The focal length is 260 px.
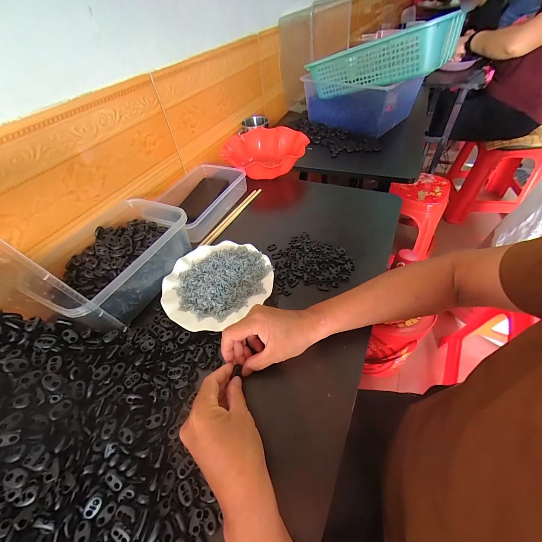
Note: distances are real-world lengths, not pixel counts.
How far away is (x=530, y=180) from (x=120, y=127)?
1.903 meters

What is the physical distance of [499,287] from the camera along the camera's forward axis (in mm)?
300

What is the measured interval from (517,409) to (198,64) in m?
0.821

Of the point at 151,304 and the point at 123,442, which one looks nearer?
the point at 123,442

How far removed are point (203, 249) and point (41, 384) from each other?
0.289 metres

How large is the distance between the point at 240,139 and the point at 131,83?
1.036 ft

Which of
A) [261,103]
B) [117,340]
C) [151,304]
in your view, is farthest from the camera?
[261,103]

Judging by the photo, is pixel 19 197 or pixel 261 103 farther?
pixel 261 103

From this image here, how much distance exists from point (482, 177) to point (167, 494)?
1.834 metres

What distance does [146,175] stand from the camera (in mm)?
548

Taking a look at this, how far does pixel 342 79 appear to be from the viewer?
70.6 centimetres

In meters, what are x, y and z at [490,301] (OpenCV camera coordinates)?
(0.273, 0.038, 0.316)

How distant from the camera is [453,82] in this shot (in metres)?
1.147

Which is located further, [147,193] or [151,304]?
[147,193]

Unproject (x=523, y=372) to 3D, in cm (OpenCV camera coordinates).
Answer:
(23.2, 9.4, 23.5)

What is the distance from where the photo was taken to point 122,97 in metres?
0.467

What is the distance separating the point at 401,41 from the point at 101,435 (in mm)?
892

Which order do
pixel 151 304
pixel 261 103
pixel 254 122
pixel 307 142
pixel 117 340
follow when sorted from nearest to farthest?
pixel 117 340 → pixel 151 304 → pixel 307 142 → pixel 254 122 → pixel 261 103

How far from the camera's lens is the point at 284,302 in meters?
0.415

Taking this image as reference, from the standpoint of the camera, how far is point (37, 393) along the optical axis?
28.0 cm

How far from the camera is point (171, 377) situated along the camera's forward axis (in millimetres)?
329

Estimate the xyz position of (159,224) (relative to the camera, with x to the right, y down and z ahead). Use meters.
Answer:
(-0.230, -0.097, 0.526)

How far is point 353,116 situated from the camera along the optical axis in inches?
29.43
